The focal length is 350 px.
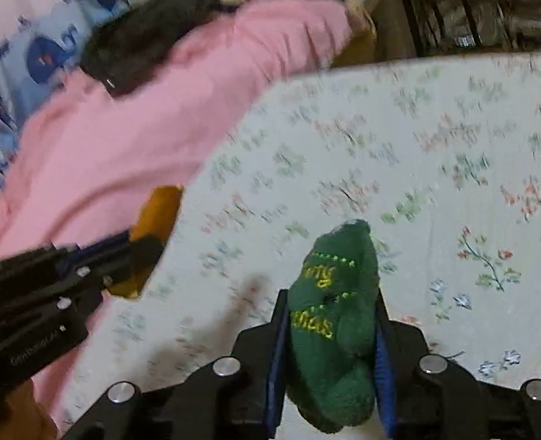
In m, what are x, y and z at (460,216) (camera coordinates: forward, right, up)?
(0.212, 0.128, 0.002)

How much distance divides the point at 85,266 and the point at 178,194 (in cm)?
7.4

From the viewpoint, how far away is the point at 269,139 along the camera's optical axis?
390 millimetres

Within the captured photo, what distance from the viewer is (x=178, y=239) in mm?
343

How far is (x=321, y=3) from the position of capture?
2.030ft

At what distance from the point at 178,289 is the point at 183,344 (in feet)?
0.18

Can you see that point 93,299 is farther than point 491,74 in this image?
No

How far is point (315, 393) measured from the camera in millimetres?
88

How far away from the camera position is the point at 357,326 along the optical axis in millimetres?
92

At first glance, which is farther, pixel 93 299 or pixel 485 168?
pixel 485 168

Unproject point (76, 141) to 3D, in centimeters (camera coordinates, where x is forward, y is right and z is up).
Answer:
(57.3, -37.0, 14.1)

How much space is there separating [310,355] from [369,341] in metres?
0.02

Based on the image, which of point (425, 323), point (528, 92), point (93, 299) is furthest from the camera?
point (528, 92)

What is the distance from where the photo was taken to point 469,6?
3.271 feet

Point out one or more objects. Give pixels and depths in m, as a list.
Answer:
- orange scrap [158,208]: 0.198 m

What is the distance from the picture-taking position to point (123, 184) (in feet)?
1.31

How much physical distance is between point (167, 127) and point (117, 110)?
213mm

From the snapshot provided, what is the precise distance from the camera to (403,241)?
22.3 cm
